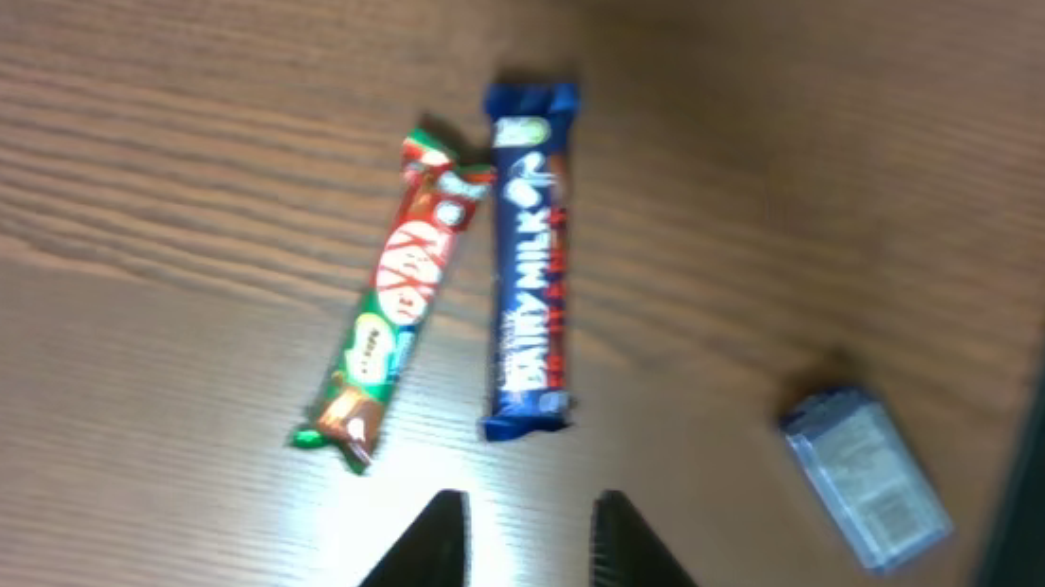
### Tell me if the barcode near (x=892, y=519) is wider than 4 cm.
no

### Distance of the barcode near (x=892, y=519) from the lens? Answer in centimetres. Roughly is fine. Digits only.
26

